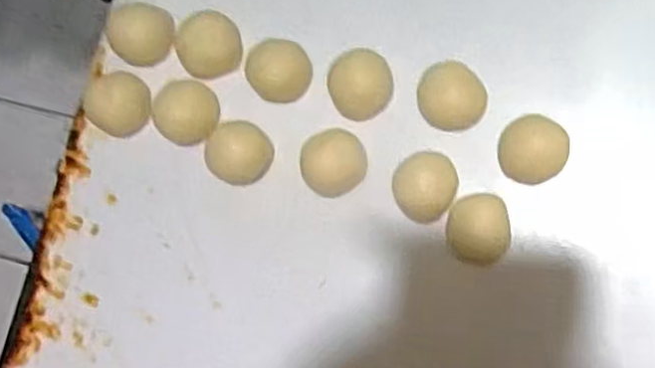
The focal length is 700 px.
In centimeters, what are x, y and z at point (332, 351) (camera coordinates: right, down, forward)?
(0.5, 11.7, 49.6)

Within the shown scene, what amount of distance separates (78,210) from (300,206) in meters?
0.17

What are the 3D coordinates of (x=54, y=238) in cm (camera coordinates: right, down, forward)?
(-19.7, 4.0, 54.7)

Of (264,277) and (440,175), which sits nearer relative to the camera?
(440,175)

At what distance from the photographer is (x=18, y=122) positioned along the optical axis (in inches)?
61.36

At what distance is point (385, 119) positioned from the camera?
1.618 ft

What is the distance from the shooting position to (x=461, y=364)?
0.47 meters

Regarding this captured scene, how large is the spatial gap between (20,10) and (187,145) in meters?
1.19

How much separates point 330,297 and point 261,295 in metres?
0.05

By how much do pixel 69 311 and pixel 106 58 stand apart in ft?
0.61

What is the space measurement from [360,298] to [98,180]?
0.21 metres

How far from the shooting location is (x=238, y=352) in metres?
0.51

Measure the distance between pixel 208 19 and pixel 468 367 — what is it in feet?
0.98

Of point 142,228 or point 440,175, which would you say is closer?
point 440,175

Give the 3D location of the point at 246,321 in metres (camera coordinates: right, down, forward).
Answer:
(-0.056, 0.098, 0.511)

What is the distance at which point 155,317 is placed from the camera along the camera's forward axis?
52.8cm

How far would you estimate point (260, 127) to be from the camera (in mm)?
505

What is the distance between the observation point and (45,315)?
54.7cm

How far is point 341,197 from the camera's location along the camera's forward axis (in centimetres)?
49.1

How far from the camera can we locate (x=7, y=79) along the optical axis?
153.2cm
